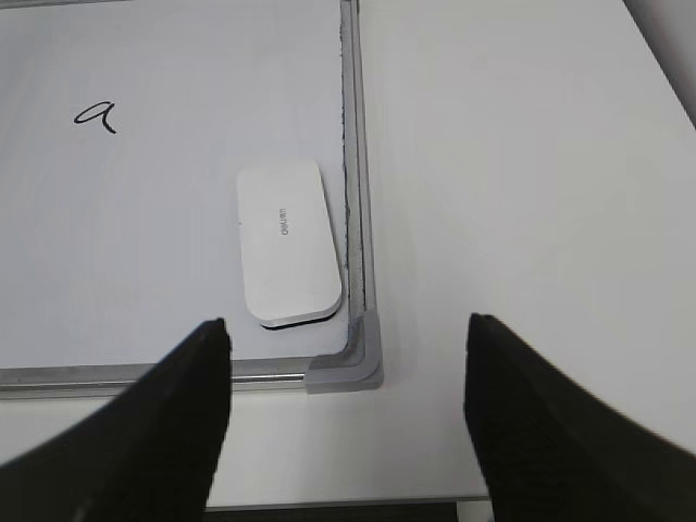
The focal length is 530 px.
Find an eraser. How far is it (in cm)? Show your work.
Location: (288, 240)
Opposite edges: (241, 253), (332, 235)
Apparent size = √((332 − 241)² + (253 − 235)²) = 93 px
Real size ≈ 6.4 cm
Distance = focal length × real size ÷ apparent size = 530 × 6.4 ÷ 93 = 36.5 cm
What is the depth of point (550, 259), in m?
0.369
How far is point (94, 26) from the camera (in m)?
0.542
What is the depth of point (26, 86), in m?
0.494
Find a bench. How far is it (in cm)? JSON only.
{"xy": [522, 163], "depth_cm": 41.9}
